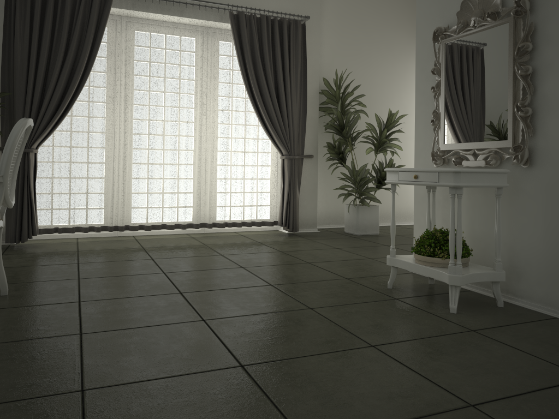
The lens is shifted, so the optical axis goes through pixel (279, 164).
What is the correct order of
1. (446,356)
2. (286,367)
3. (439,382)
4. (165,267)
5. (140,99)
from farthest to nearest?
(140,99), (165,267), (446,356), (286,367), (439,382)

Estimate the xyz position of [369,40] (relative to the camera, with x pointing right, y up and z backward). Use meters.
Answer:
(1.27, 1.75, -6.82)

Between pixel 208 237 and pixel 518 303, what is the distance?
345 centimetres

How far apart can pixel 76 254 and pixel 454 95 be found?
3414 millimetres

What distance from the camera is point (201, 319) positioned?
2488 millimetres

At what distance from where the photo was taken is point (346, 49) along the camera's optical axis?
6.67m

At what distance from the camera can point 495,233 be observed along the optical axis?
281 centimetres

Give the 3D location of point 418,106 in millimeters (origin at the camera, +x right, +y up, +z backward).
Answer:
(1083, 447, -3756)

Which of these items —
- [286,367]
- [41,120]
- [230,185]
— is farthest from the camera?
[230,185]

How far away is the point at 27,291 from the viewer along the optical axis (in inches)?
118

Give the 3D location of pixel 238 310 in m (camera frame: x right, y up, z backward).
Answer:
(-0.22, -0.81, -2.66)

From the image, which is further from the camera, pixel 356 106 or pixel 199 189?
pixel 356 106

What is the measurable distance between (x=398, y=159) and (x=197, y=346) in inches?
212

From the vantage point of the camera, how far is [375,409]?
1.58m

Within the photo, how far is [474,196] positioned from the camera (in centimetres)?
321

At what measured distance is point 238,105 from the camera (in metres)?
5.71

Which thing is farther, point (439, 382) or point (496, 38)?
point (496, 38)

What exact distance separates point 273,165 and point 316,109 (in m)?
0.96

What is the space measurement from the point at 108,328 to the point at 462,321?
180cm

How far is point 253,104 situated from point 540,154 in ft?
11.1

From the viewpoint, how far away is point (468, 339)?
225 cm

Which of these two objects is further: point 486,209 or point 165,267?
point 165,267

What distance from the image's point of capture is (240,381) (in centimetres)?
177
